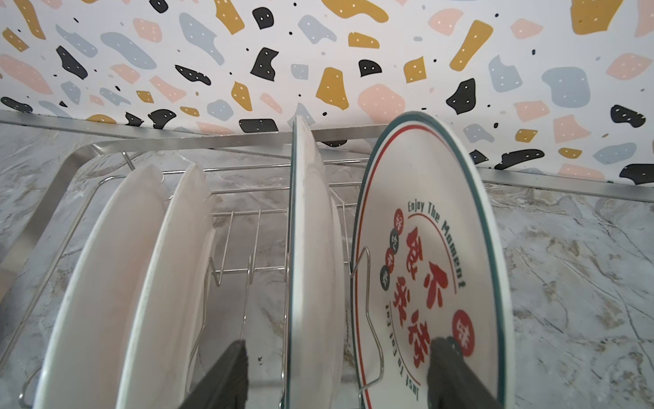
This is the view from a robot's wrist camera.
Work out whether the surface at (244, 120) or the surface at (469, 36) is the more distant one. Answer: The surface at (244, 120), by depth.
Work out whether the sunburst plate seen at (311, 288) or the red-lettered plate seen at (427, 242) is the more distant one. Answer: The red-lettered plate, by depth.
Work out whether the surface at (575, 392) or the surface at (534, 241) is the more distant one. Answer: The surface at (534, 241), by depth.
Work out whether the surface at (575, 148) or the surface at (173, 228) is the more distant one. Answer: The surface at (575, 148), by depth.
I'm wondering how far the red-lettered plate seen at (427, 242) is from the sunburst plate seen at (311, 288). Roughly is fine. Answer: Straight line: 10 cm.
